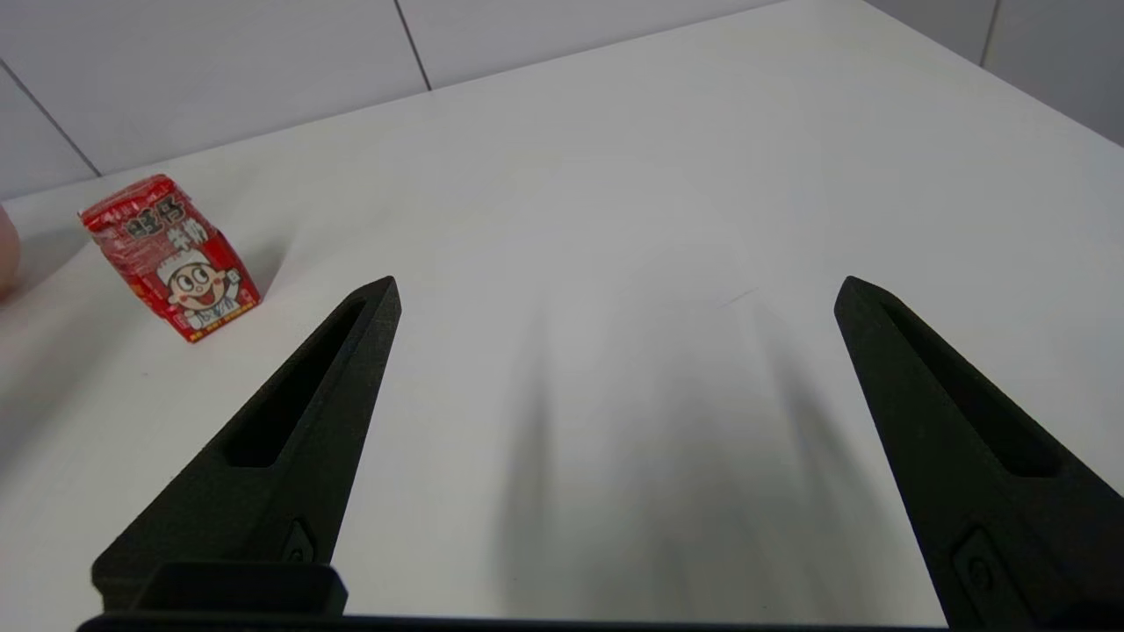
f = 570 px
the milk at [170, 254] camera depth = 11.4in
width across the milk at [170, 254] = 2.0in
